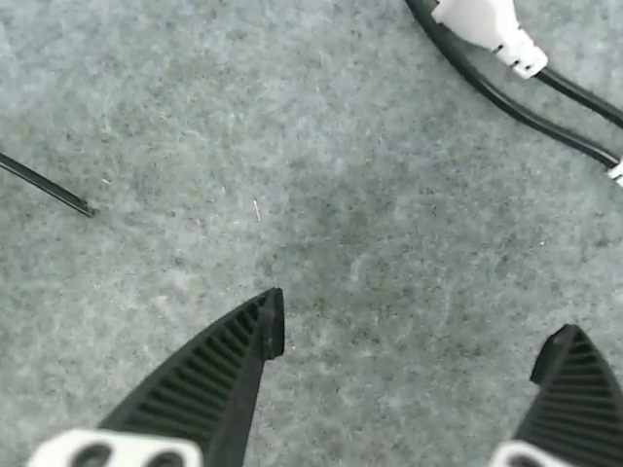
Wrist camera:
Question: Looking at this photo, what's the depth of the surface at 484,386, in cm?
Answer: about 14.4 centimeters

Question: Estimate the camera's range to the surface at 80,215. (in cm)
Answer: about 14.8 centimeters

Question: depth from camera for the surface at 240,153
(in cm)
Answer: about 14.8 centimeters

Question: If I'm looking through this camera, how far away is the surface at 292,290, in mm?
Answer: about 146 millimeters

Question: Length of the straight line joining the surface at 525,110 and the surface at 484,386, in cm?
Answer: about 9.2 centimeters

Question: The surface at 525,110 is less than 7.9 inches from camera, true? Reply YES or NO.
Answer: YES

